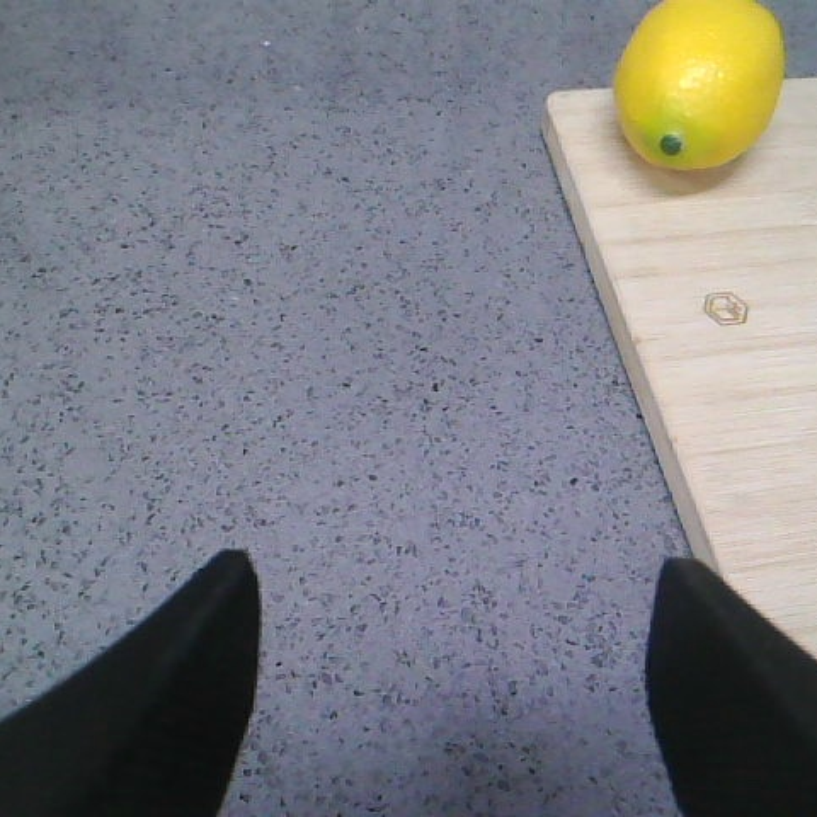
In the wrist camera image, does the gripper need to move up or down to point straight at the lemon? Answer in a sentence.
Move up in the image.
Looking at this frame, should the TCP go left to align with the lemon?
no
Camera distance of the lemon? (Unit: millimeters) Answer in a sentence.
That's 321 mm.
